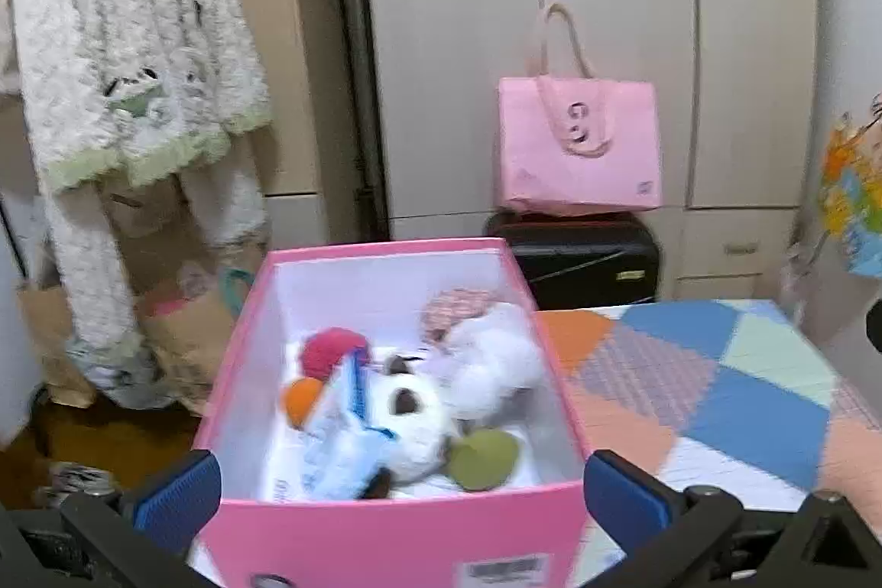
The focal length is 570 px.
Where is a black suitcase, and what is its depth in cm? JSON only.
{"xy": [580, 256], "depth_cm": 103.0}
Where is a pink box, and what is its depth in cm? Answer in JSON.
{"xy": [390, 562], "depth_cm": 27.6}
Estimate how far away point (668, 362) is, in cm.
49.8
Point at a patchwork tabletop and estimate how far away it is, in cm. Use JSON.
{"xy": [733, 386], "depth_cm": 45.5}
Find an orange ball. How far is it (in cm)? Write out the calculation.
Pixel: (302, 401)
Edges: (288, 421), (310, 377)
Apparent size = √((310 - 288)² + (421 - 377)²) = 49 px
True size ≈ 4.0 cm
Distance = focal length × true size / apparent size = 570 × 4.0 / 49 = 46.5 cm
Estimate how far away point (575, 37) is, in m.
1.018
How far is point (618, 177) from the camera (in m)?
1.022
